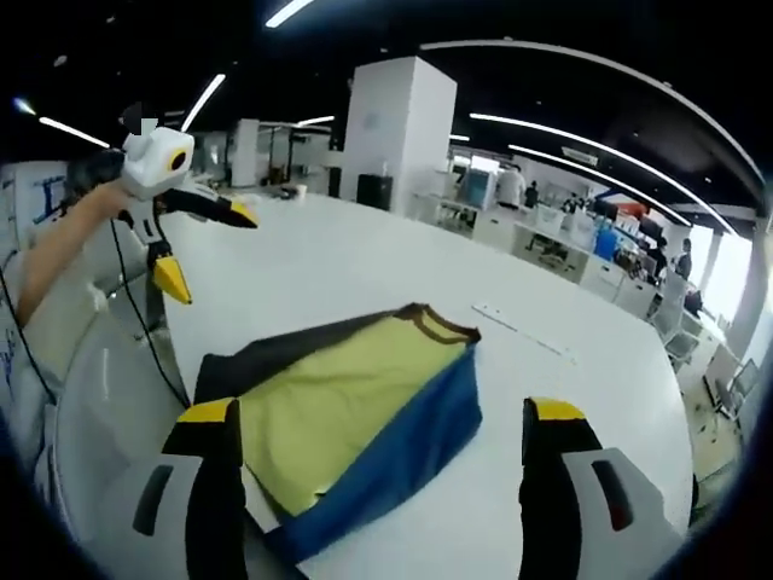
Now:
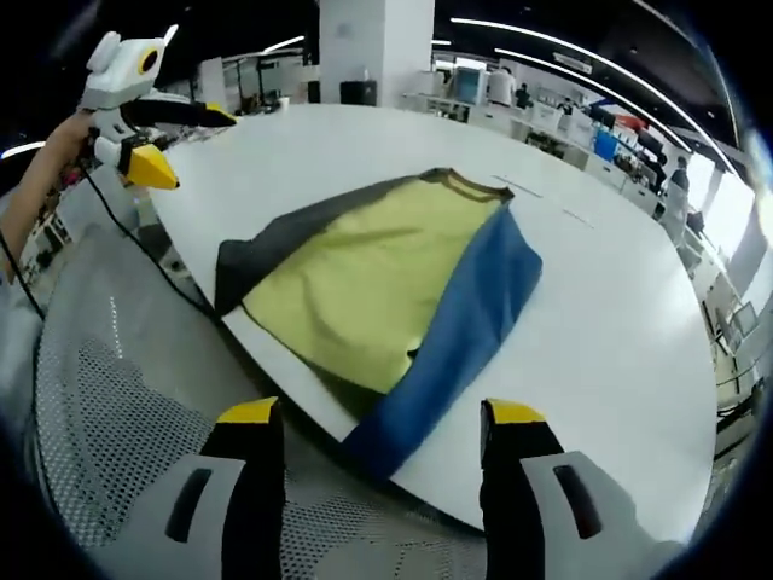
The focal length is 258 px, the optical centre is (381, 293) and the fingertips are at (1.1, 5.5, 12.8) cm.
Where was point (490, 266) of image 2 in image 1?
[429, 417]
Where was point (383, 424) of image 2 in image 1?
[288, 534]
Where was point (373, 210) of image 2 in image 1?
[337, 352]
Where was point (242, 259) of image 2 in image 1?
[220, 373]
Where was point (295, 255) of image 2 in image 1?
[262, 386]
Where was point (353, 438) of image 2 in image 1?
[273, 533]
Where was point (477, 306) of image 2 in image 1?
[401, 454]
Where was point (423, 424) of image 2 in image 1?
[320, 543]
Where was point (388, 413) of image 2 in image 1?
[294, 530]
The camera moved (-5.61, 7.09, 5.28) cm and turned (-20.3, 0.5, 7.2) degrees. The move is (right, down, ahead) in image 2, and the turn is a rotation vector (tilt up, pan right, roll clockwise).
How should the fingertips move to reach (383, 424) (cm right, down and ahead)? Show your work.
In image 1: (288, 534)
Lens distortion: too large to triangulate
Depth ≈ 13.7 cm
Right of the camera ≈ 0.1 cm
Down from the camera ≈ 7.7 cm
Offset = (right, down, depth) - fingertips = (0.1, 7.7, 13.7) - (1.1, 5.5, 12.8) = (-1.0, 2.2, 0.9) cm
Would closing now pinch that exact spot? no
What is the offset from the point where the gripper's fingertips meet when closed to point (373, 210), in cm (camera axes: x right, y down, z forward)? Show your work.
In image 1: (337, 352)
Lens distortion: too large to triangulate
Depth ≈ 33.0 cm
Right of the camera ≈ -1.0 cm
Down from the camera ≈ -11.0 cm
Offset = (right, down, depth) - fingertips = (-1.0, -11.0, 33.0) - (1.1, 5.5, 12.8) = (-2.1, -16.5, 20.2) cm
Would closing now pinch that exact spot? no
